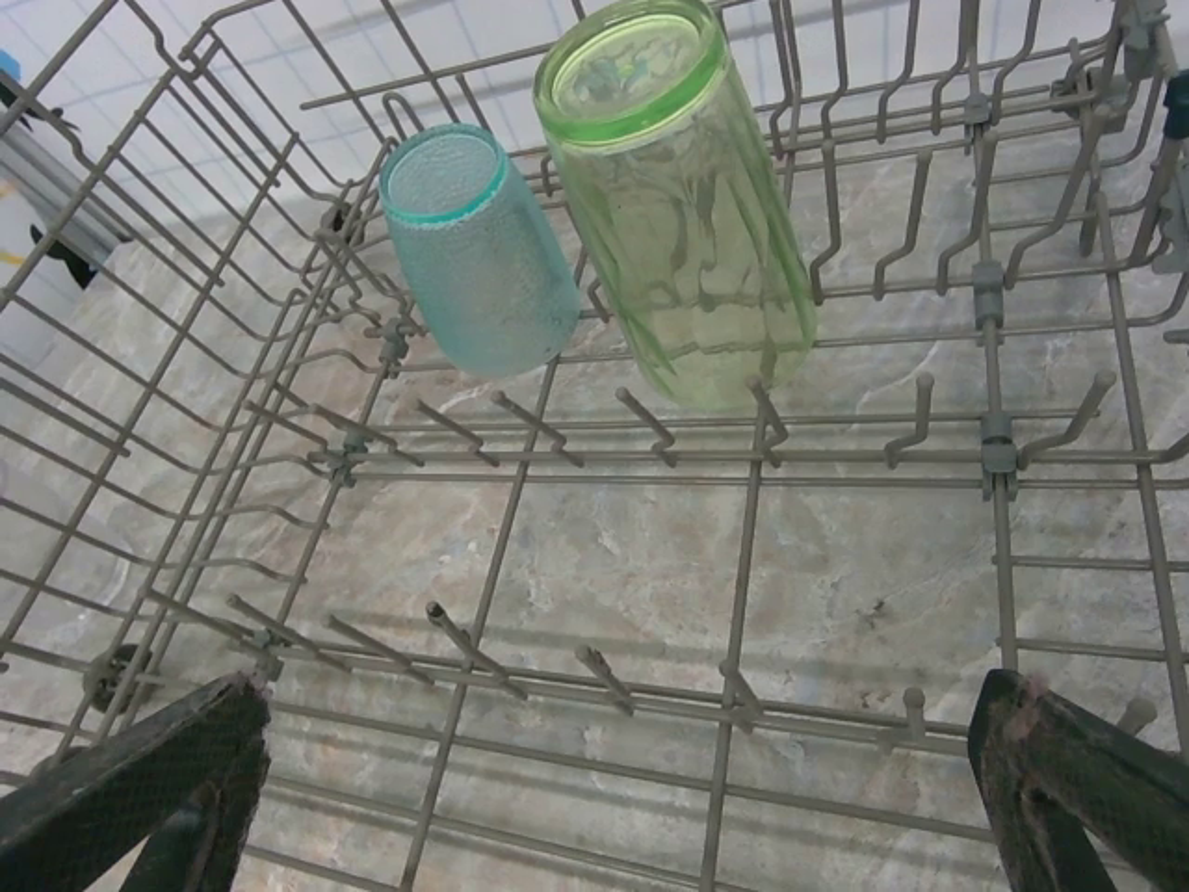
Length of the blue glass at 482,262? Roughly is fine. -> 5 inches
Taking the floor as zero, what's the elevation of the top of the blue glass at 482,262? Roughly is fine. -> 6 inches
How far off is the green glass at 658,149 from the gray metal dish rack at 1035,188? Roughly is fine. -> 10 inches
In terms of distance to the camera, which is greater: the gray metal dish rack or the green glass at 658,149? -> the gray metal dish rack
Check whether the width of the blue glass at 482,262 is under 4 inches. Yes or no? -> yes
